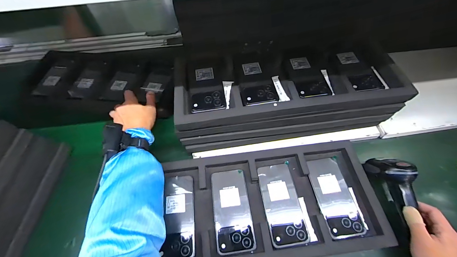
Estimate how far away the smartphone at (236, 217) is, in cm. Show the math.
Edges: (226, 171), (237, 253)
Actual size across the view ≈ 17.3 cm
Size in the image = √((237 - 226)² + (253 - 171)²) = 83 px
Focal length ≈ 190 px
Distance = focal length × actual size / size in the image = 190 × 17.3 / 83 = 39.6 cm
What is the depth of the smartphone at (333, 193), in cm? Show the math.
Edges: (320, 158), (351, 237)
Actual size across the view ≈ 17.8 cm
Size in the image = √((351 - 320)² + (237 - 158)²) = 85 px
Distance = focal length × actual size / size in the image = 190 × 17.8 / 85 = 39.8 cm
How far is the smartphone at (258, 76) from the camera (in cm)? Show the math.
Edges: (251, 52), (259, 104)
Actual size across the view ≈ 11.6 cm
Size in the image = √((259 - 251)² + (104 - 52)²) = 53 px
Distance = focal length × actual size / size in the image = 190 × 11.6 / 53 = 41.6 cm
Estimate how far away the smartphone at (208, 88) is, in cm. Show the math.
Edges: (206, 58), (206, 111)
Actual size across the view ≈ 11.5 cm
Size in the image = 111 - 58 = 53 px
Distance = focal length × actual size / size in the image = 190 × 11.5 / 53 = 41.2 cm
